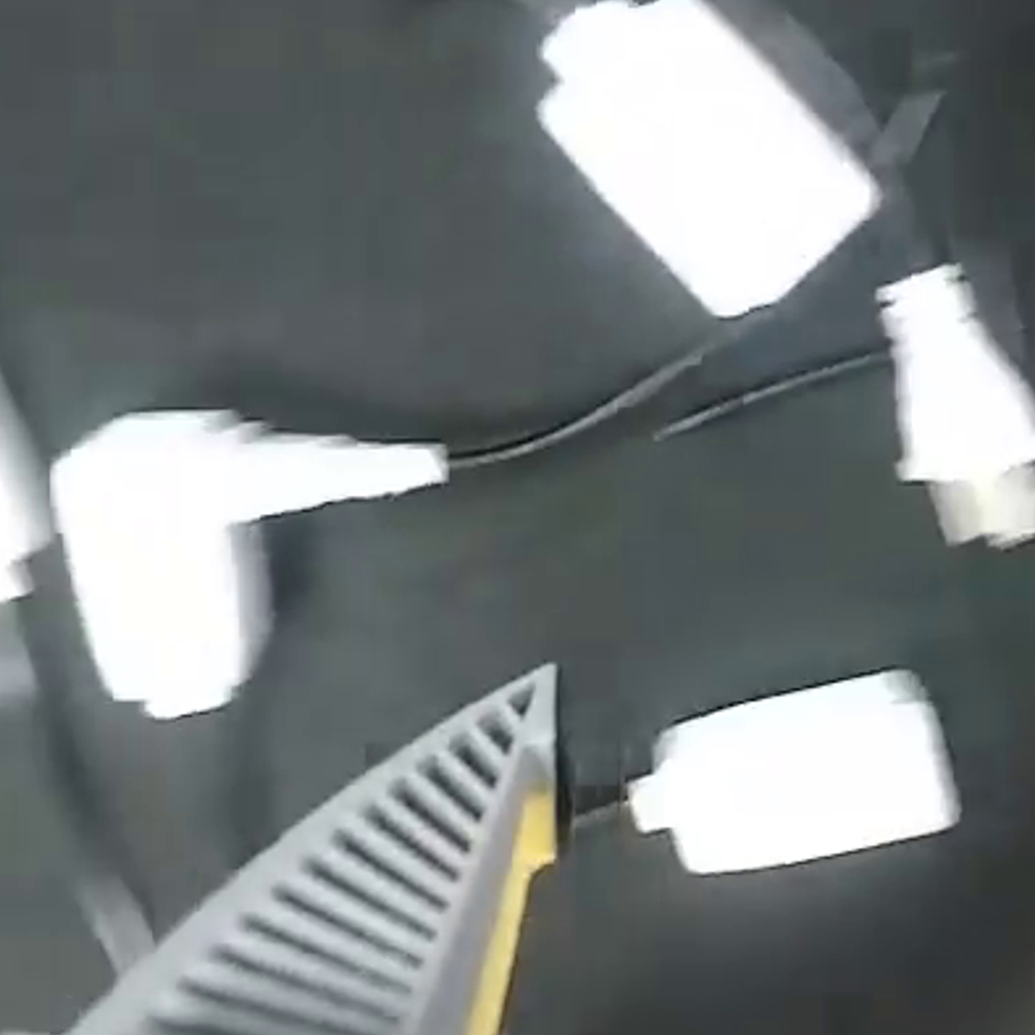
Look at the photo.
- Give an estimate of the overall length of the white outlet socket at (797,778).
[A] 2.7 inches
[B] 5.7 inches
[C] 12.1 inches
- A
- How far away does the white outlet socket at (797,778) sit from the point where this was shot?
[A] 24.4 inches
[B] 15.3 inches
[C] 9.5 inches
- C
- Determine whether the white outlet socket at (797,778) is narrower than 0.95 inches.
[A] Yes
[B] No
- B
